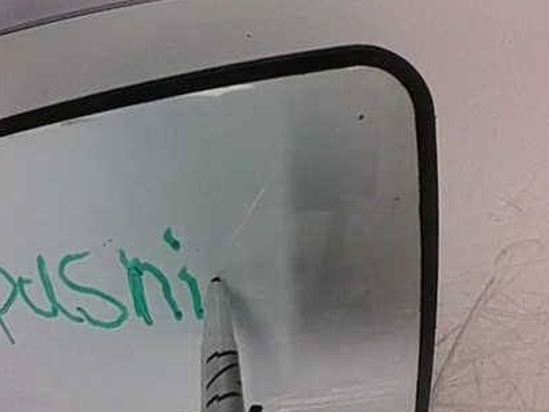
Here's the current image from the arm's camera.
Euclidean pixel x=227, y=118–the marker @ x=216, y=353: 65 mm
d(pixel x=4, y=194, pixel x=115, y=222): 43 mm
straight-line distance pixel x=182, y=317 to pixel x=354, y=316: 61 mm
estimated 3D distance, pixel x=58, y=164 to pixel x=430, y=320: 137 mm
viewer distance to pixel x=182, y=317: 161 mm
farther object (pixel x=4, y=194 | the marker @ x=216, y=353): pixel x=4, y=194
